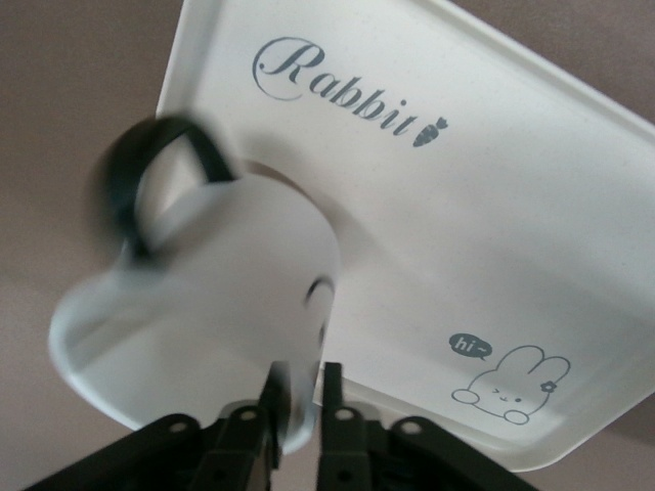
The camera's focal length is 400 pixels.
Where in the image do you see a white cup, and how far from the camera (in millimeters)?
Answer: x=230, y=296, 122 mm
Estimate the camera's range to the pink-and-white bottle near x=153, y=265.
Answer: I don't see any pink-and-white bottle in this image.
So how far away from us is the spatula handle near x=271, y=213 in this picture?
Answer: I can't spot any spatula handle.
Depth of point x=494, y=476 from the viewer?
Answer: ~90 mm
